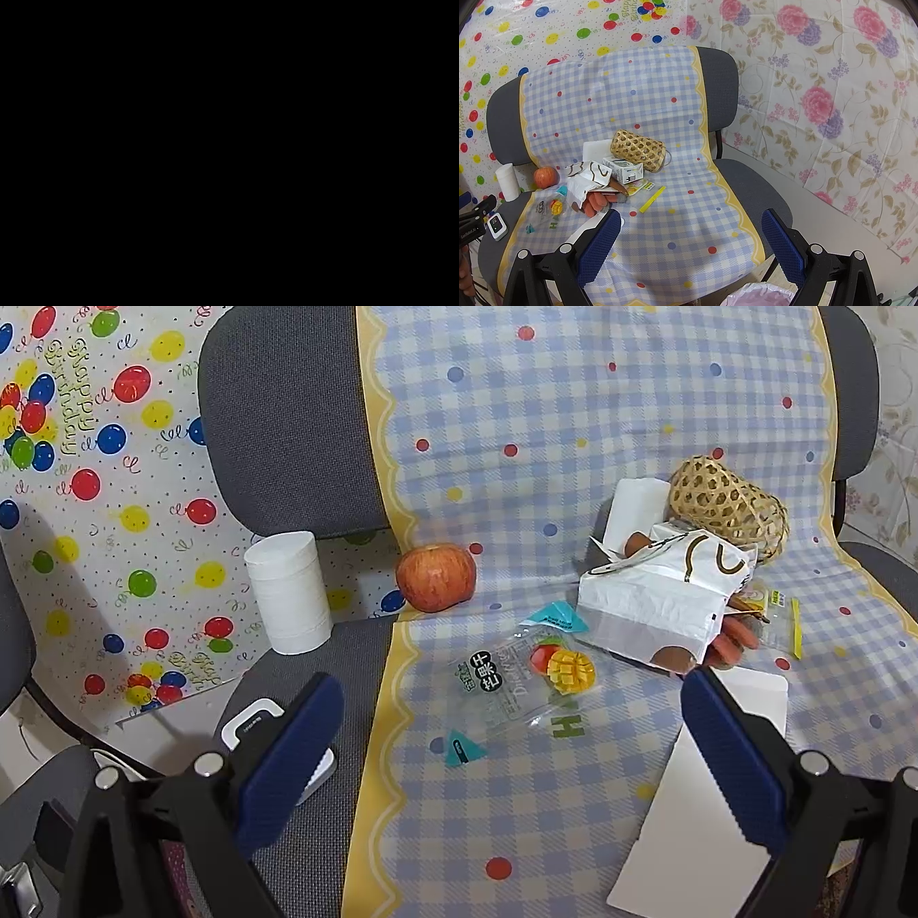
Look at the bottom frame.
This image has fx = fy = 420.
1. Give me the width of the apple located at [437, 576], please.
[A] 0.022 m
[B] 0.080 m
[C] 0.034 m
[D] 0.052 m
[B] 0.080 m
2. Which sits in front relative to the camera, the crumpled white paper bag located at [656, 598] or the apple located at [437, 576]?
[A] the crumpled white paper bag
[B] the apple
[A] the crumpled white paper bag
